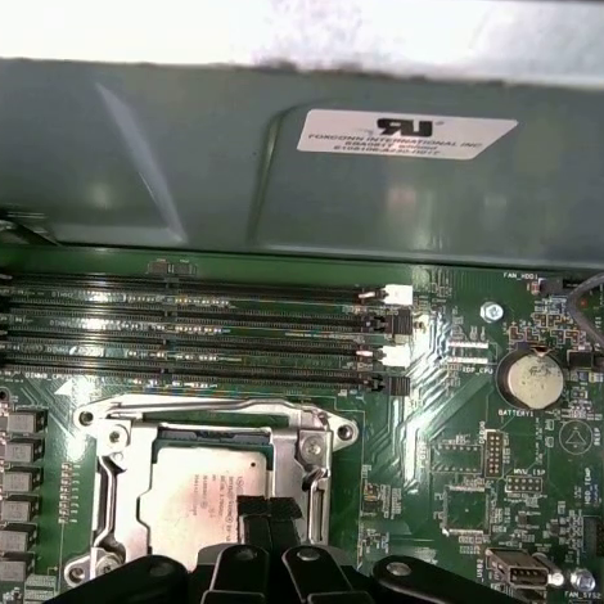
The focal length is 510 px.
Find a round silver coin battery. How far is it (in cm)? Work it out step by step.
Pixel: (527, 381)
Endpoints: (525, 407), (535, 350)
Apparent size = sqrt((535 - 525)**2 + (407 - 350)**2) = 58 px
True size ~ 2.1 cm
Distance from the camera = focal length * true size / apparent size = 510 * 2.1 / 58 = 18.5 cm
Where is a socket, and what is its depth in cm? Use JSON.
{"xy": [217, 481], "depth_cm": 17.6}
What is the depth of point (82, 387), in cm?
18.6
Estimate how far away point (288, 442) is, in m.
0.178
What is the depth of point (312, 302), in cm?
18.5
